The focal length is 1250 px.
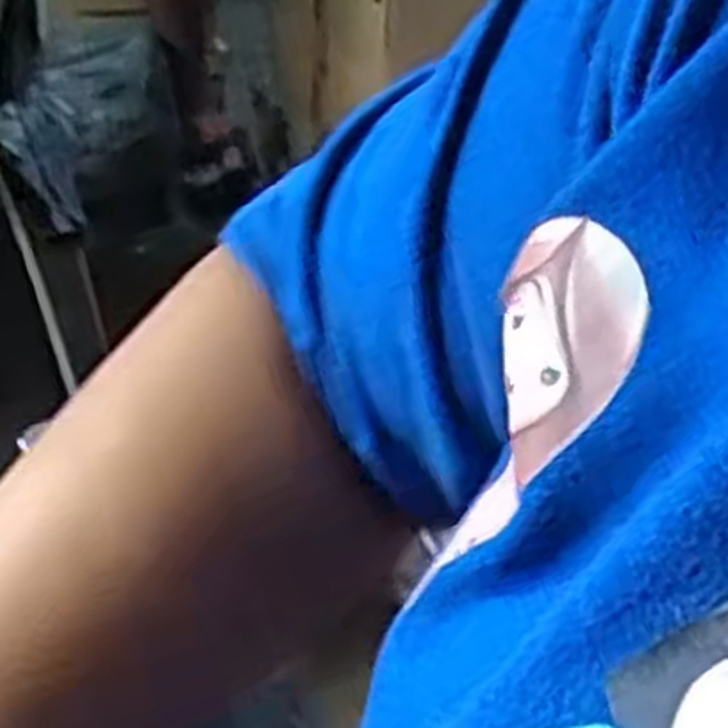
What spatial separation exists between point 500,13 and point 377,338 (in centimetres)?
8.0

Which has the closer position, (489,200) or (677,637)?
(677,637)

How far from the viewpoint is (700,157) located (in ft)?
0.648

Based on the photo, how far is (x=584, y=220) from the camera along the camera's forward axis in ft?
0.700

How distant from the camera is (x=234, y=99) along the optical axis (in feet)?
5.746

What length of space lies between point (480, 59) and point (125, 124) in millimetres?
1434

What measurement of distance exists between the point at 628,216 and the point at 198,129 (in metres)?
1.597

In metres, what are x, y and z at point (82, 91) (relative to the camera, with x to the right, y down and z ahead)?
(-0.365, -0.354, 1.640)

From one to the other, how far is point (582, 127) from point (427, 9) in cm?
90.9

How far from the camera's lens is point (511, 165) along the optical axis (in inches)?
9.94

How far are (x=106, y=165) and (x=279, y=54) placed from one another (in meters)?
0.426

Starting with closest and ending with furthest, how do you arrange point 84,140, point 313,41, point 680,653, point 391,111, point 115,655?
point 680,653
point 115,655
point 391,111
point 313,41
point 84,140

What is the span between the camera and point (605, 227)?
0.693ft

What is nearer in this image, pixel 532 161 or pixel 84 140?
pixel 532 161

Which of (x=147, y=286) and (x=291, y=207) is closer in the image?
(x=291, y=207)

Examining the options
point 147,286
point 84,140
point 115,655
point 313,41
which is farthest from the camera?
point 147,286

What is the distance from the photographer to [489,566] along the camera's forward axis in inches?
8.22

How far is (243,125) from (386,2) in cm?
71.5

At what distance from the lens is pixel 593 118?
0.749 feet

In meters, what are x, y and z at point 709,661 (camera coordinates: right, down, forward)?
(0.047, 0.040, 0.169)

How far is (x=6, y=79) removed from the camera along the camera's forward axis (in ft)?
3.340

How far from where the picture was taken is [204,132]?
1751mm

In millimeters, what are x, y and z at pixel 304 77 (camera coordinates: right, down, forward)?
(-62, -296, 1284)
